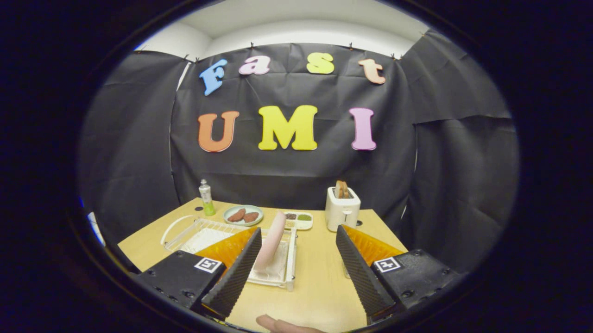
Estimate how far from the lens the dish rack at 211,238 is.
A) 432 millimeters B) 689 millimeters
A)
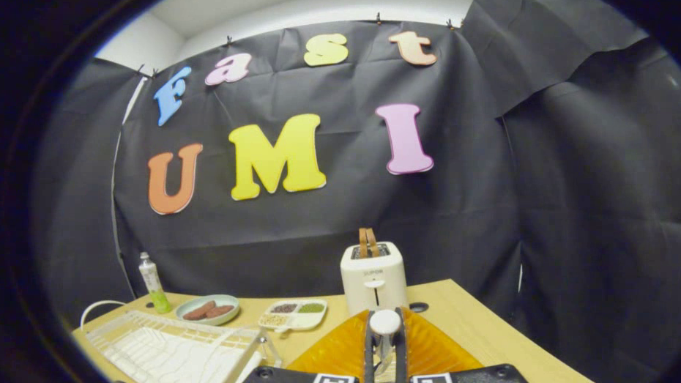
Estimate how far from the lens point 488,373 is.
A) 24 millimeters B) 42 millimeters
B)
